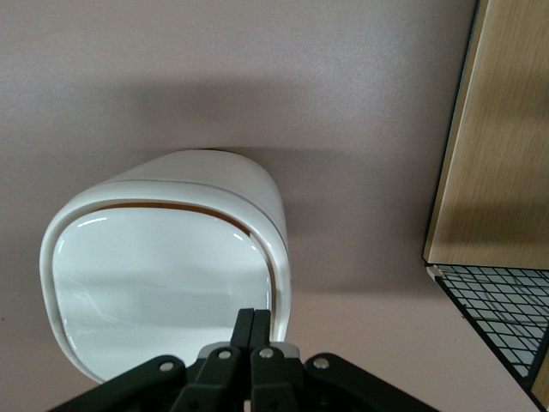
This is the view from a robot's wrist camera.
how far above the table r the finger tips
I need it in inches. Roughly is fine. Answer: 6in
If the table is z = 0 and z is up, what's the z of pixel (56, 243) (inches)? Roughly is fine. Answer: 5in
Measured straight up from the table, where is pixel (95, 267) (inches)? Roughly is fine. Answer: 5in
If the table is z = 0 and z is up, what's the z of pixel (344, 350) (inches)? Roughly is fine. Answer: 0in
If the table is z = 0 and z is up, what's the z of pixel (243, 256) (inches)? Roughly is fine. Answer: 5in
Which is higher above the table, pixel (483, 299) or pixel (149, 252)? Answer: pixel (149, 252)
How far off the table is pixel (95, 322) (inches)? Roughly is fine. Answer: 5in
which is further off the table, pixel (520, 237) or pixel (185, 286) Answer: pixel (185, 286)
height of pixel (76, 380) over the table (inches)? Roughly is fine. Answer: 0in
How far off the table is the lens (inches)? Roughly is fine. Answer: 11in
